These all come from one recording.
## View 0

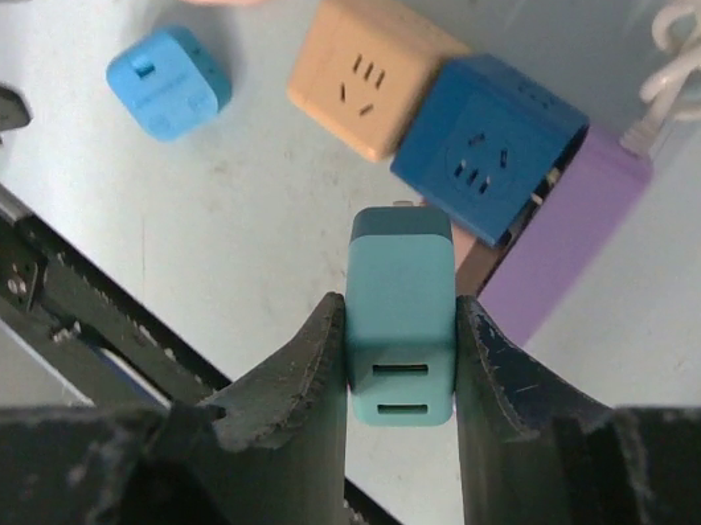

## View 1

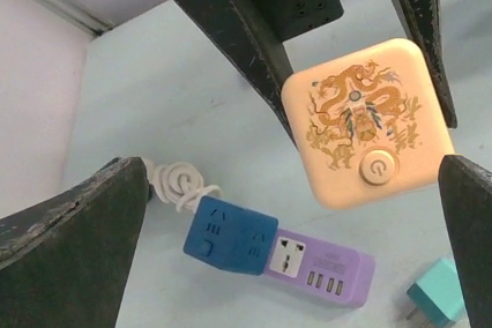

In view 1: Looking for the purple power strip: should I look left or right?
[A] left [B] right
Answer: B
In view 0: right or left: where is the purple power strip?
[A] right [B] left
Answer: A
